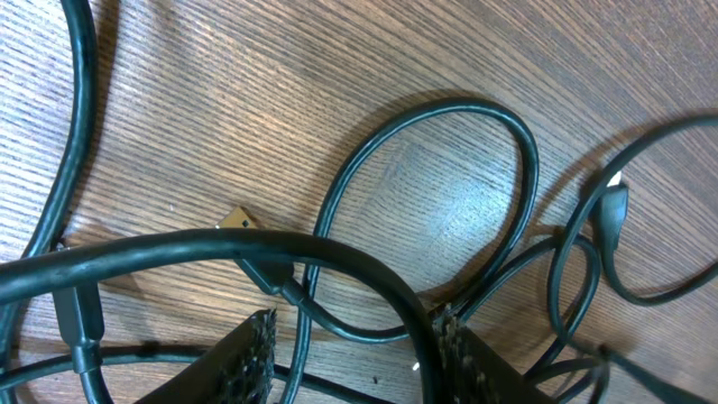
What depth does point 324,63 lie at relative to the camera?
118 mm

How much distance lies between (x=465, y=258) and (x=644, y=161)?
10.2 centimetres

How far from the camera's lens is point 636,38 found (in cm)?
14.6

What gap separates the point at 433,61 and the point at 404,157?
36 mm

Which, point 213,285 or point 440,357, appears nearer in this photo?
point 440,357

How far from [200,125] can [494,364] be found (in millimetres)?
105

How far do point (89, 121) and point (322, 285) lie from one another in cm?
10.0

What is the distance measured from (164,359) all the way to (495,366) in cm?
13.6

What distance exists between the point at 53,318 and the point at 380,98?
141 mm

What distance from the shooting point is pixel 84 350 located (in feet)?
0.38

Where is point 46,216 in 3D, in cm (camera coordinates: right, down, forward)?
(-9.8, 0.4, 11.2)

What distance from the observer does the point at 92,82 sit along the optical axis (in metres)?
0.10

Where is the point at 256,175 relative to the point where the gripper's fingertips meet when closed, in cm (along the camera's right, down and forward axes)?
(-3.5, -4.3, 3.2)

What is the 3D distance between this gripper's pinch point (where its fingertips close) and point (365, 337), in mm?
76

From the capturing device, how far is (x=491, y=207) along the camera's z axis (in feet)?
0.54

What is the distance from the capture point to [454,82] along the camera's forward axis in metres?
0.13

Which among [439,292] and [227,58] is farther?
[439,292]

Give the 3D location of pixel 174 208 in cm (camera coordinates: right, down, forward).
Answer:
(-6.4, 0.2, 12.4)

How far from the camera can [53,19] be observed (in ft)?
0.31

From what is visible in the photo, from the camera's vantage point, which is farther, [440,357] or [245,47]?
[245,47]

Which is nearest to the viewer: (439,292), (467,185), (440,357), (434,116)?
(440,357)

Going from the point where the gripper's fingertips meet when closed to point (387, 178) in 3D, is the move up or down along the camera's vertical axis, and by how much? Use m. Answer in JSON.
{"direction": "up", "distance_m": 0.043}

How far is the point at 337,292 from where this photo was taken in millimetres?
160

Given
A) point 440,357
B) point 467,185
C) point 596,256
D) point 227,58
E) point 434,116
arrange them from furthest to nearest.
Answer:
point 596,256 > point 467,185 > point 434,116 > point 227,58 > point 440,357

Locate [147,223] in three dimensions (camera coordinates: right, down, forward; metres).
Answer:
(-0.073, 0.007, 0.124)

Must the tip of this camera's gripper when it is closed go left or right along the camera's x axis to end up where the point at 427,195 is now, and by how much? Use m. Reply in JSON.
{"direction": "right", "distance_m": 0.029}

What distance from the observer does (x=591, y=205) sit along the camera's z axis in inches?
6.96
